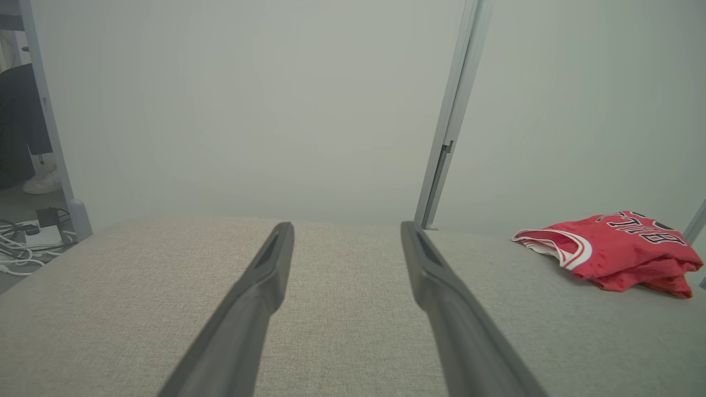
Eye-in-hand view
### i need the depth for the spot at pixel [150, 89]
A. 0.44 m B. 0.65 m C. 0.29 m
B. 0.65 m

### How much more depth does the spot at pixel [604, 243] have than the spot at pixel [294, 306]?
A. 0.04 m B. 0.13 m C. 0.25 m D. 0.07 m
B. 0.13 m

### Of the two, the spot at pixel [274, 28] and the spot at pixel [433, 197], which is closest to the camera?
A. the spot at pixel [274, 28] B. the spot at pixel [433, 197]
A. the spot at pixel [274, 28]

